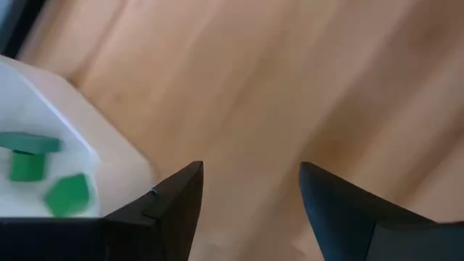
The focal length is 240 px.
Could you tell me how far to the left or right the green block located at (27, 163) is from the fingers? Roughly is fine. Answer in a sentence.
The lateral move that lines the hand up with the green block located at (27, 163) is 23 cm left.
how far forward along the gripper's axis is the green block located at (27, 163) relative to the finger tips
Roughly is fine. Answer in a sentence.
The approach depth from the fingertips to the green block located at (27, 163) is about 12 cm.
